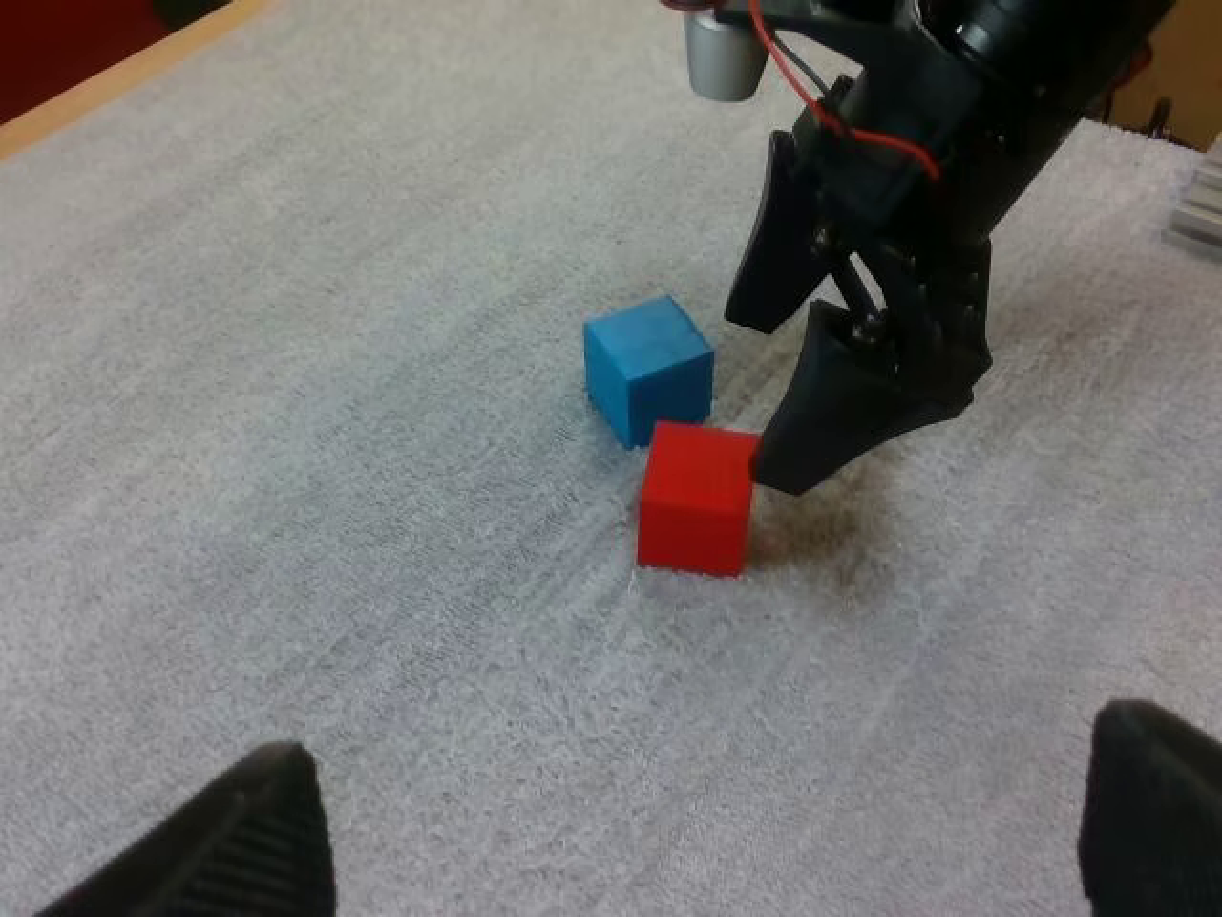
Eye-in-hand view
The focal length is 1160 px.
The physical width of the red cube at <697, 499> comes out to 3.9 cm.
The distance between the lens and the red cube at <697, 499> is 40.8 cm.
